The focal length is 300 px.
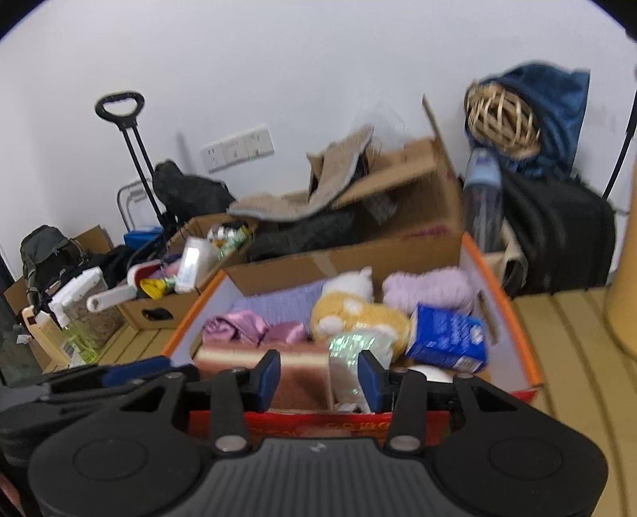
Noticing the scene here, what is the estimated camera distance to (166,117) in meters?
0.807

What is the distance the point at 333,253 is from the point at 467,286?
167 mm

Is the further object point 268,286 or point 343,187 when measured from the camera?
point 343,187

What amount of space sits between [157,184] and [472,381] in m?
0.873

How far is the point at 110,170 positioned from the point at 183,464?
1.351 meters

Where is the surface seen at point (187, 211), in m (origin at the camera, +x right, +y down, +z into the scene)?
(-0.361, -0.208, 0.733)

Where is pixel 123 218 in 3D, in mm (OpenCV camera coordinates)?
(-856, -302, 1059)

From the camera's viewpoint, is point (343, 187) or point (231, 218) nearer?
point (343, 187)

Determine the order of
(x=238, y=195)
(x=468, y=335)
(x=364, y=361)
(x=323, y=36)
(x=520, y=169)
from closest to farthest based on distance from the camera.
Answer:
(x=364, y=361) < (x=468, y=335) < (x=520, y=169) < (x=323, y=36) < (x=238, y=195)

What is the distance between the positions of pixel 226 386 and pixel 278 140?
0.877 metres

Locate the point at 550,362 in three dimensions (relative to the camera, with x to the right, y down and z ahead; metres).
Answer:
(0.228, 0.074, 0.221)

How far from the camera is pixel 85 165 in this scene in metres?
0.942

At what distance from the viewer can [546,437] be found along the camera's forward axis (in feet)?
0.155

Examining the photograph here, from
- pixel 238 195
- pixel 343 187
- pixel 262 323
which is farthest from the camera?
pixel 238 195

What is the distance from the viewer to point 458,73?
58.2 centimetres

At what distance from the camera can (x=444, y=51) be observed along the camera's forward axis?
55.4cm

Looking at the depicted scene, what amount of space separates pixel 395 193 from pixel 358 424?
0.400 metres

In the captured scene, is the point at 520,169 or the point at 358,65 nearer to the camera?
the point at 520,169

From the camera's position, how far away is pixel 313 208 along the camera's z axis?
0.432 m

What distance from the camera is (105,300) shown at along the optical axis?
1.293 ft

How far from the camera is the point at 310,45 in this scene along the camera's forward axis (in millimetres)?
622

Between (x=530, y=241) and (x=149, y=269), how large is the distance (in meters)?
0.610

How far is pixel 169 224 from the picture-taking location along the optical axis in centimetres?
75.8
